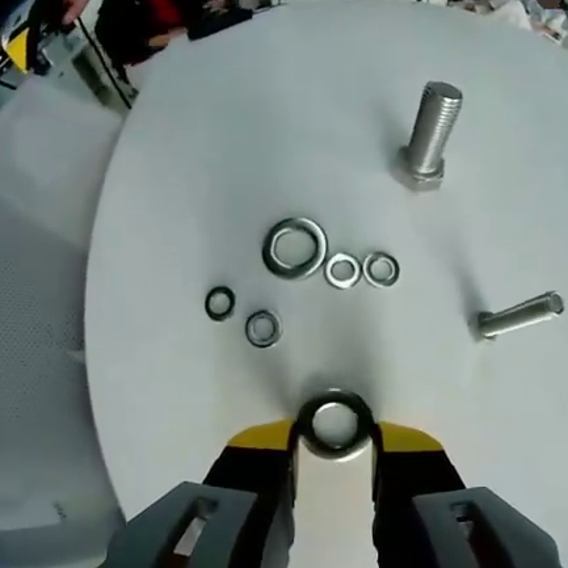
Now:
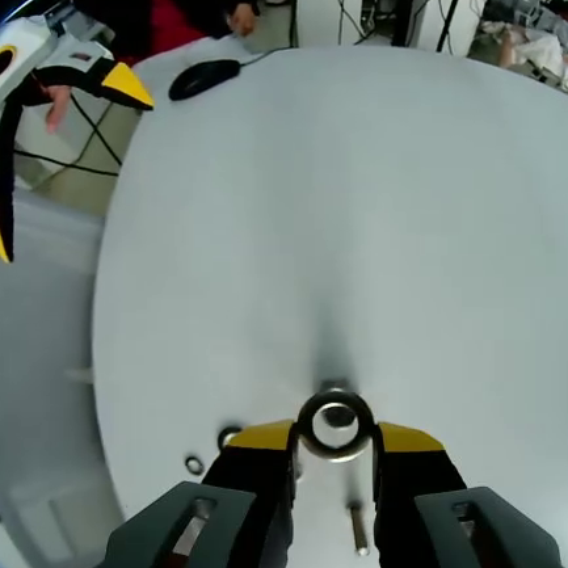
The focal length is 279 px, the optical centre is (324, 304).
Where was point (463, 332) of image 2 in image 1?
[514, 137]
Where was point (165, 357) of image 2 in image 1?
[203, 175]
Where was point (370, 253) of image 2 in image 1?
[412, 84]
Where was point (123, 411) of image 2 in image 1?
[131, 261]
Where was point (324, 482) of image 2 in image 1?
[440, 278]
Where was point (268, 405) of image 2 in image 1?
[344, 187]
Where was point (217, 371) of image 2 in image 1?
[273, 168]
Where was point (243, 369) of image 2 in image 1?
[307, 159]
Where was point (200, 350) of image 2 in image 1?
[249, 156]
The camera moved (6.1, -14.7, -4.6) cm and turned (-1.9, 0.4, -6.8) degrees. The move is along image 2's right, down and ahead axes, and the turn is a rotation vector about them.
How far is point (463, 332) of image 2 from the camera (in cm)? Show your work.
Match in image 1: (514, 137)
Lens distortion: too large to triangulate
Depth ≈ 20.4 cm
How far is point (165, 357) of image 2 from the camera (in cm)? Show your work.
Match in image 1: (203, 175)
Lens distortion: too large to triangulate
Depth ≈ 20.5 cm
